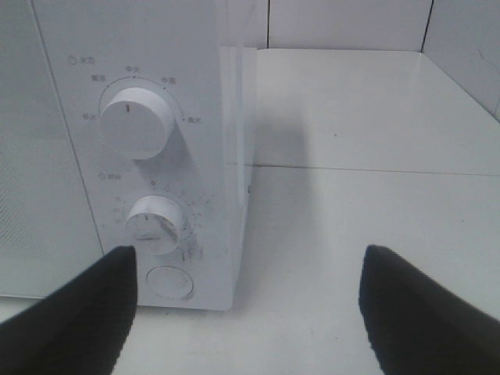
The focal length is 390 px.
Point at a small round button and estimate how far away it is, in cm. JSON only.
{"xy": [169, 281], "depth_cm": 29.5}
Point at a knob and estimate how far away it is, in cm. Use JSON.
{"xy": [137, 120], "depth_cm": 20.7}
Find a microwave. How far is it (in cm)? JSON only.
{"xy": [127, 95], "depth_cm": 20.6}
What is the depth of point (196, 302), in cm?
30.6
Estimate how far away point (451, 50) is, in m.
0.817
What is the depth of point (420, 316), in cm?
8.7
